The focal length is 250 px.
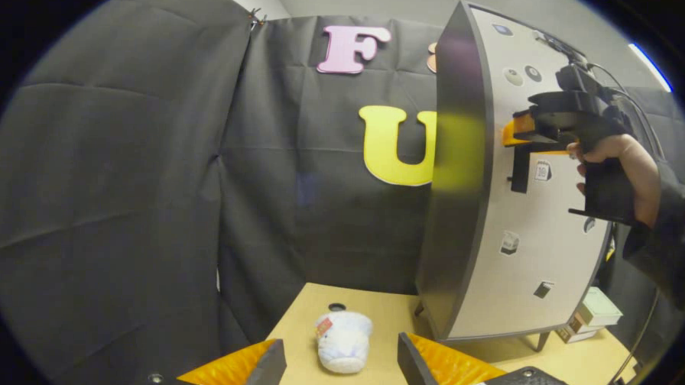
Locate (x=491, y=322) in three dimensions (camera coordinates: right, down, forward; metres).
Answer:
(0.306, 0.288, 0.359)

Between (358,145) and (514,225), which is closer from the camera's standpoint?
(514,225)

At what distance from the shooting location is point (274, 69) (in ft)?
3.03

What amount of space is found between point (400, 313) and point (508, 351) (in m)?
0.38

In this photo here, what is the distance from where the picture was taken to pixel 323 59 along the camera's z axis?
3.037 ft

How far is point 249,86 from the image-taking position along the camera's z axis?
3.015ft

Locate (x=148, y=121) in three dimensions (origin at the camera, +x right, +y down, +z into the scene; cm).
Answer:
(-60.2, -28.1, 55.9)

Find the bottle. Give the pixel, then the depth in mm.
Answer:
(343, 341), 430 mm

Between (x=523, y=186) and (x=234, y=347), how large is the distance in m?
1.37

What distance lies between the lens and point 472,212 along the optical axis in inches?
15.05

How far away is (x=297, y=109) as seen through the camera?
92.4cm

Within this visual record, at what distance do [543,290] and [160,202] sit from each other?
42.02 inches

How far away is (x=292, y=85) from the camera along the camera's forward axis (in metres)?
0.93

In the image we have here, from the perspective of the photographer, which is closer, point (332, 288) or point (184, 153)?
point (184, 153)

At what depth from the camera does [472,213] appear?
15.03 inches

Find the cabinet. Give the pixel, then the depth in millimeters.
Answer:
[464, 192], 434 millimeters

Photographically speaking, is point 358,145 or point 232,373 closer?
point 232,373

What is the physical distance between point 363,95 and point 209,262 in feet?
3.17

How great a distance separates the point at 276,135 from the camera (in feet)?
3.04
